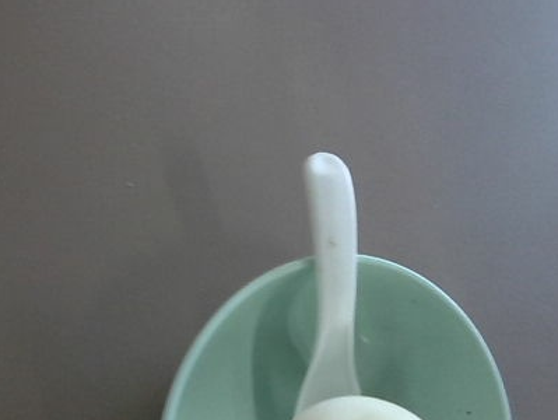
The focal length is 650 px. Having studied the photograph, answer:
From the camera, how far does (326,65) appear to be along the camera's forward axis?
0.322m

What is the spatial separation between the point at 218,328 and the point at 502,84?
0.224 metres

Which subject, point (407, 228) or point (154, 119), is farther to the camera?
point (407, 228)

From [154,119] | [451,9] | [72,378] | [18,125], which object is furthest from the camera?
[451,9]

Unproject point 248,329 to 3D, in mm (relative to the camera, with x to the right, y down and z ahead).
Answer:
(-12, 46, 252)

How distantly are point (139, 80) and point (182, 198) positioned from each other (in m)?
0.055

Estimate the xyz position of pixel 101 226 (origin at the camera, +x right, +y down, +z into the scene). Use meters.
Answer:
(-0.070, 0.006, 0.260)

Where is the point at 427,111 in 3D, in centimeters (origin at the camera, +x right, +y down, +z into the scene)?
(7.7, -5.1, 33.7)

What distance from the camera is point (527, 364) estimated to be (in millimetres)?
314

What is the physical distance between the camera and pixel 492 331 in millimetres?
312

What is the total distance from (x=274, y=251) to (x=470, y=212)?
0.111m

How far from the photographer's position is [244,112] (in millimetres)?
297

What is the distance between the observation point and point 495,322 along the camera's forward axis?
0.315 meters

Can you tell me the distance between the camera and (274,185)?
293 mm

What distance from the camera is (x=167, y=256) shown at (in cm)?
26.6

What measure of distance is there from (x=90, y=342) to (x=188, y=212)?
0.214 ft

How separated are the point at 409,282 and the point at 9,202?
0.520 feet

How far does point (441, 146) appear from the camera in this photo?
0.334 meters

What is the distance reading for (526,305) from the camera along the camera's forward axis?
1.063 ft

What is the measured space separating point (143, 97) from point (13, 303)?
0.100 metres

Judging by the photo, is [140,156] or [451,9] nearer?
[140,156]

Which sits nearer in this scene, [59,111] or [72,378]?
[72,378]

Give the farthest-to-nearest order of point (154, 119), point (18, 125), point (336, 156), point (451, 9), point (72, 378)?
point (451, 9)
point (336, 156)
point (154, 119)
point (18, 125)
point (72, 378)
